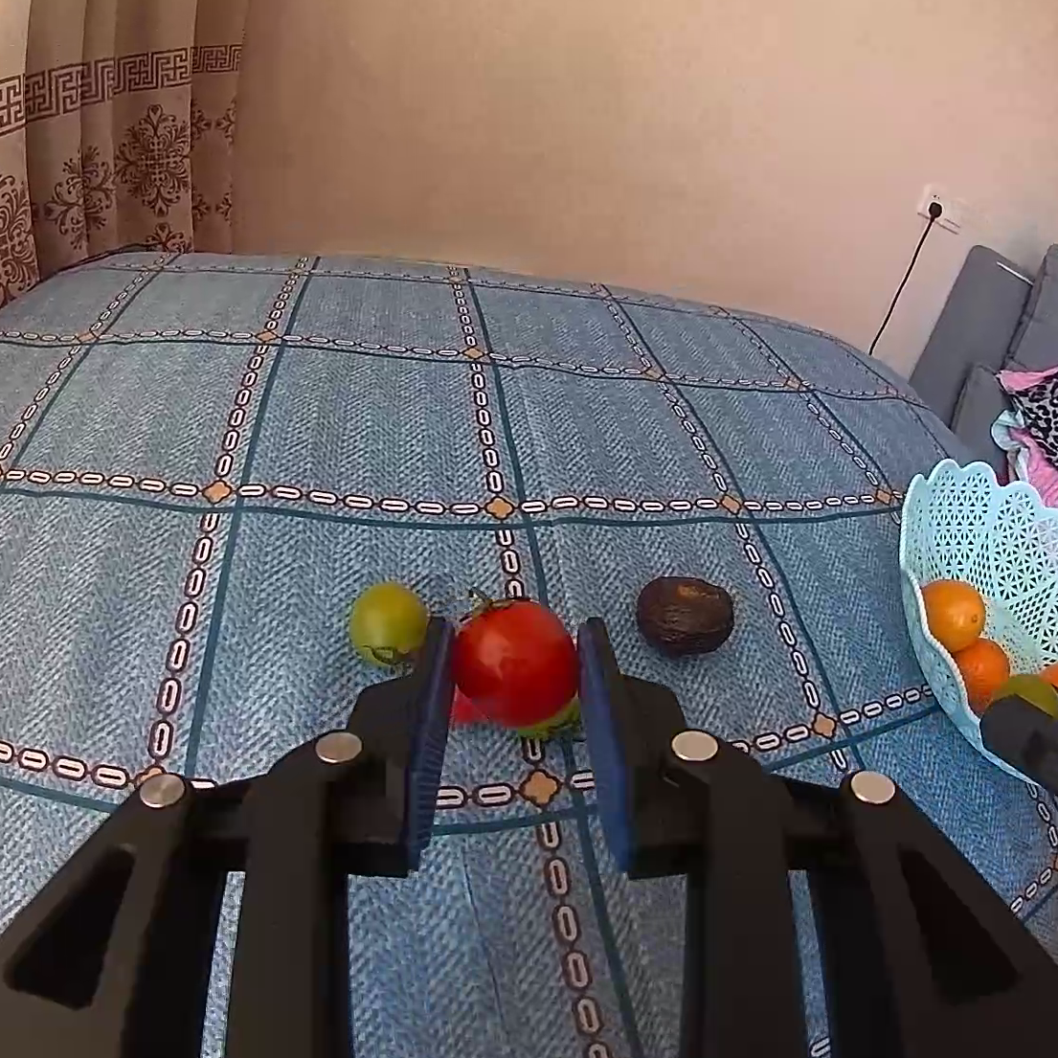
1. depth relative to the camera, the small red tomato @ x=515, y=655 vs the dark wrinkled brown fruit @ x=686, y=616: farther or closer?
Closer
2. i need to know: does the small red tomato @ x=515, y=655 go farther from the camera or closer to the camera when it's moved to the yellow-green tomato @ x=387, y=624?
Farther
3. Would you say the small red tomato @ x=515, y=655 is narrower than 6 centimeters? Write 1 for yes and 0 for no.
1
